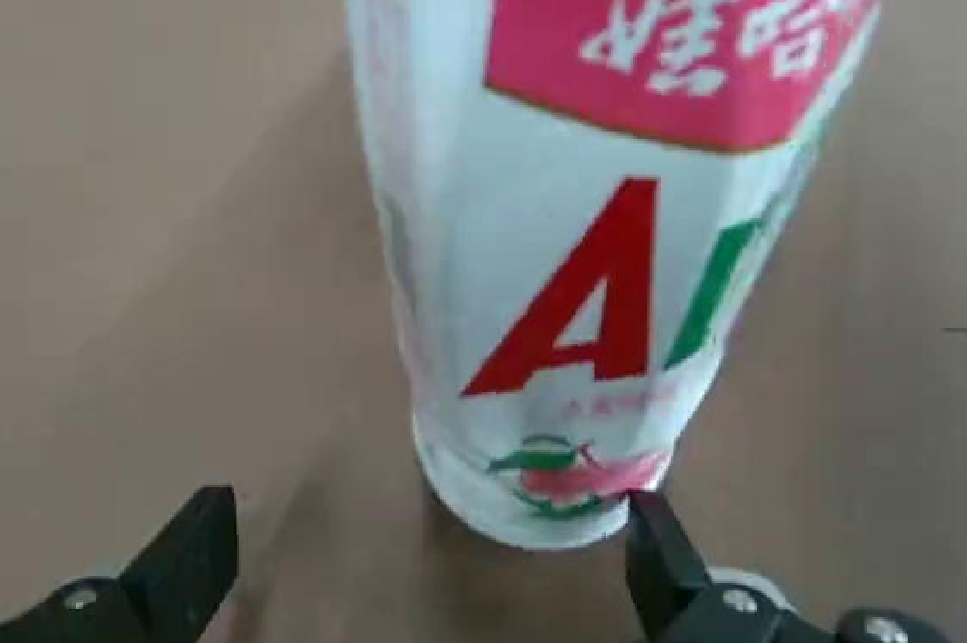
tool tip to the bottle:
5 inches
